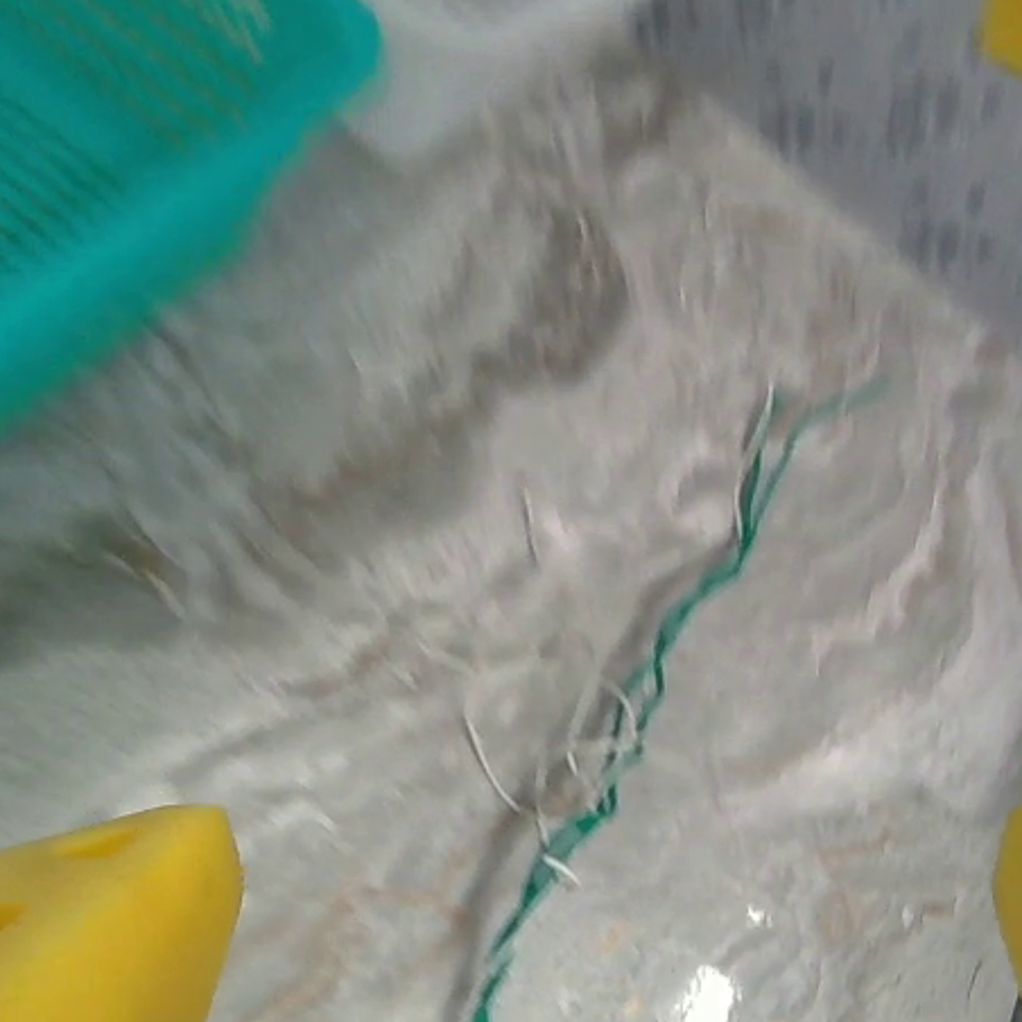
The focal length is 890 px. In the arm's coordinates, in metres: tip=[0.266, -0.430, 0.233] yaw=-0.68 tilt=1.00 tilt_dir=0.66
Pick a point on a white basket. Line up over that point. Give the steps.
White basket: pixel (469, 41)
Spot straight below the gripper: (376, 963)
Offset right in the picture: about -0.019 m (measured parallel to the ground, though from here the point appears right of the landing spot)
Offset up in the picture: about 0.269 m
Picture right, in the arm's axes = (cos(yaw), sin(yaw)) = (cos(-0.68), sin(-0.68)) = (0.778, -0.629)
Picture up, in the arm's axes = (-sin(yaw), cos(yaw)) = (0.629, 0.778)
Move = offset right * picture right + offset up * picture up = -0.019 * (0.778, -0.629) + 0.269 * (0.629, 0.778) = (0.154, 0.221) m
Target = tip + move = (0.266, -0.430) + (0.154, 0.221) = (0.420, -0.209) m
Length of the move = sqrt(0.154^2 + 0.221^2) = 0.269 m
Lined up already (within 0.02 m)? 0.269 >= 0.02, so no
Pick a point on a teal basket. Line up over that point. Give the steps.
Teal basket: pixel (82, 139)
Spot straight below the gripper: (376, 963)
Offset right in the picture: about -0.152 m
Offset up in the picture: about 0.278 m
Picture right, in the arm's axes = (cos(yaw), sin(yaw)) = (cos(-0.68), sin(-0.68)) = (0.778, -0.629)
Picture up, in the arm's axes = (-sin(yaw), cos(yaw)) = (0.629, 0.778)
Move = offset right * picture right + offset up * picture up = -0.152 * (0.778, -0.629) + 0.278 * (0.629, 0.778) = (0.057, 0.312) m
Target = tip + move = (0.266, -0.430) + (0.057, 0.312) = (0.323, -0.118) m
Length of the move = sqrt(0.057^2 + 0.312^2) = 0.317 m
Lined up already (within 0.02 m)? 0.317 >= 0.02, so no
